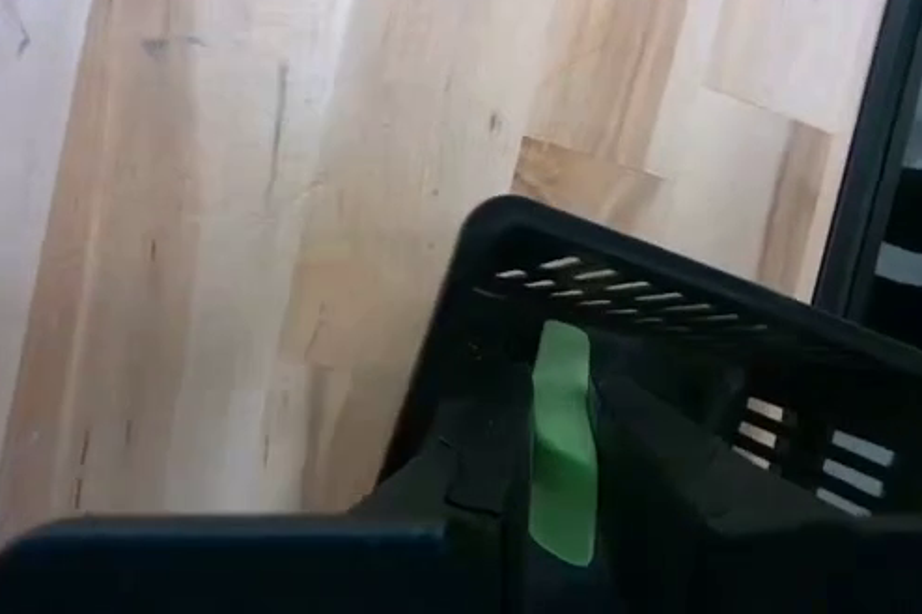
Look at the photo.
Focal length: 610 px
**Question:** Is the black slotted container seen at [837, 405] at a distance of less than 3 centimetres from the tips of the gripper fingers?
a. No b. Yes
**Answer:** a

